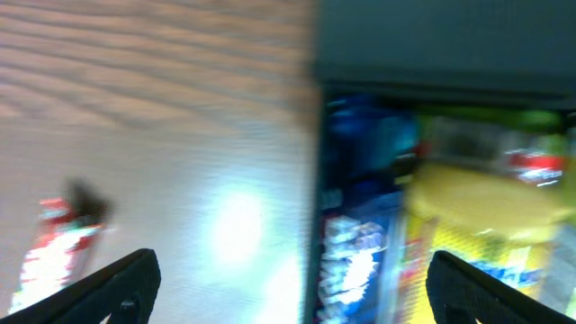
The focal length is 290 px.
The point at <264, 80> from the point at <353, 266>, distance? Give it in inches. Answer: Around 4.5 inches
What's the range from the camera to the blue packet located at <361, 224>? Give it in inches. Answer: Around 5.4 inches
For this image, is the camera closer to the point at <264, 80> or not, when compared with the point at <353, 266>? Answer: No
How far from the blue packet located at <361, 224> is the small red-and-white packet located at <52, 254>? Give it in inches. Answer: Around 8.3 inches
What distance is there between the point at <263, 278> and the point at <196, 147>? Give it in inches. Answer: Around 3.9 inches
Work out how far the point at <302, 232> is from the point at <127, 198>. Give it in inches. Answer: Around 5.0 inches
